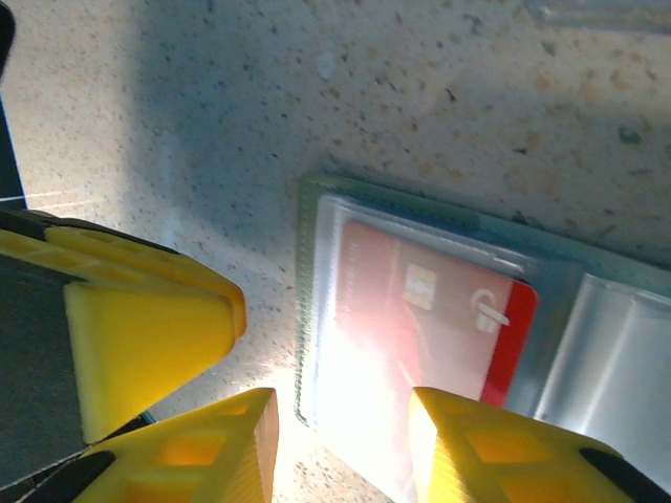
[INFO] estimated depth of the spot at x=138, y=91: 20.7 centimeters
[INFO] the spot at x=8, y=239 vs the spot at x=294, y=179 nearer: the spot at x=8, y=239
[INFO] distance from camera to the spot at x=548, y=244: 9.1 centimeters
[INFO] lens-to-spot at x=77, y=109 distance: 27.6 centimeters
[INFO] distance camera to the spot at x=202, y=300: 10.1 centimeters
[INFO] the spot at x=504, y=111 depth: 9.1 centimeters
